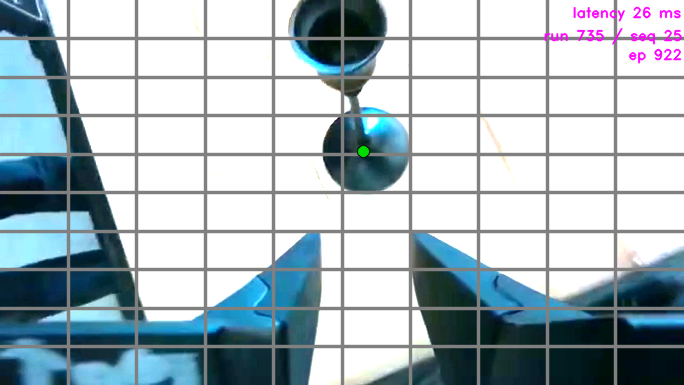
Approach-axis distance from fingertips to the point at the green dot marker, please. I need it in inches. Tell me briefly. About 6.6 inches along the axis.
